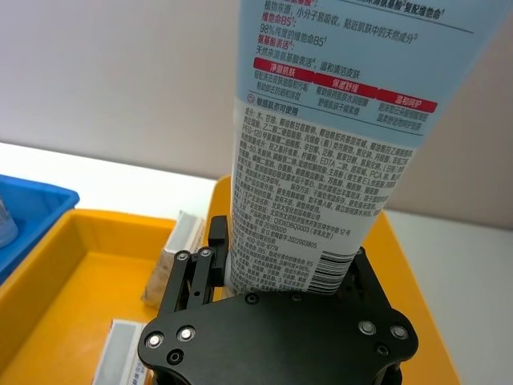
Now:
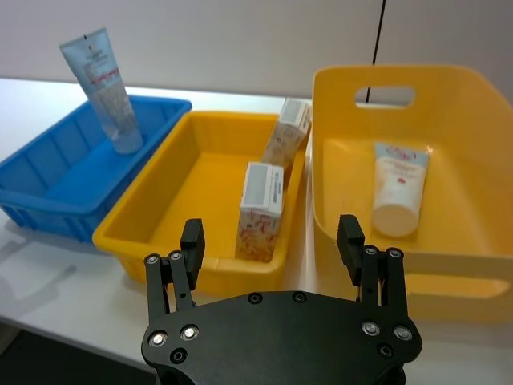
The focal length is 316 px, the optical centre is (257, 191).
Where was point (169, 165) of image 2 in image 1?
[33, 283]
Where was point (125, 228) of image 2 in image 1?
out of view
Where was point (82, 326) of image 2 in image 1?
out of view
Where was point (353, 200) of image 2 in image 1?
hidden
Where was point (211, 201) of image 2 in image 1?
[85, 325]
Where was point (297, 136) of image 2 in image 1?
hidden
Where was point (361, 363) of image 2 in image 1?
on the gripper
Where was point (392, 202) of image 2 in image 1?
hidden
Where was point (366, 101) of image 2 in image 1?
hidden
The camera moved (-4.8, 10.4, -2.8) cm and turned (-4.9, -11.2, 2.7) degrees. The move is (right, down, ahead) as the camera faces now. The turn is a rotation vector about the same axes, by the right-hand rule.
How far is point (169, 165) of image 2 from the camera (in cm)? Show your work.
Match in image 1: (33, 283)
Lens distortion: small
With the camera's turn undone = (33, 283) rotated by (4.9, 11.2, -2.7) degrees = (122, 254)
Parallax in y = 254 − 165 = 89 px
Pixels from centre = 254 − 191 = 63 px
Depth = (focal length × move down − pixels from centre × move ahead) ÷ parallax = (316 × 10.4 − 63 × (-2.8)) ÷ 89 = (3286.4 − (-176.4)) ÷ 89 = 3462.8 ÷ 89 = 38.9 cm
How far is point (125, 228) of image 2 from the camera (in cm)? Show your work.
Match in image 1: out of view, so can't triangulate
Depth ≈ 31.2 cm
